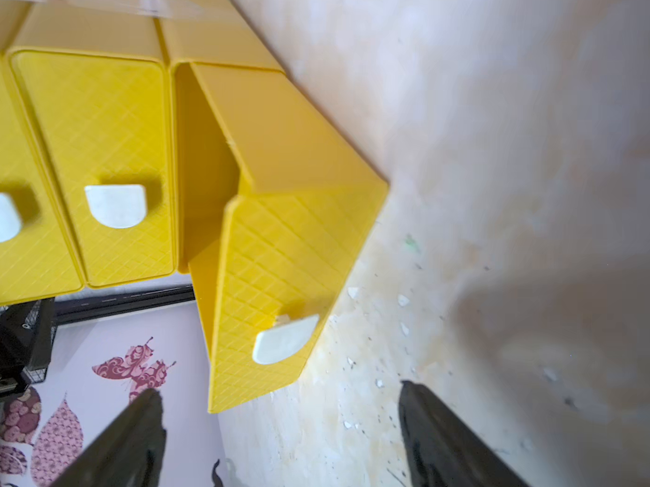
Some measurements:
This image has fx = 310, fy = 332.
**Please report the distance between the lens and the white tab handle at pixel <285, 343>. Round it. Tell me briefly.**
About 7 inches.

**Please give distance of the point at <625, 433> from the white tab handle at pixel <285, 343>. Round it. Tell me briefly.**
Estimated: 5 inches.

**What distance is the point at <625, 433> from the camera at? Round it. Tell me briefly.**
Its depth is about 3 inches.

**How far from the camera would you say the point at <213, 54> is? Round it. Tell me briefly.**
Roughly 7 inches.

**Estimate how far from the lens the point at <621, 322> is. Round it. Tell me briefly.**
3 inches, roughly.

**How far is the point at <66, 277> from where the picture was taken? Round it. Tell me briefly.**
The camera is 9 inches from the point at <66, 277>.

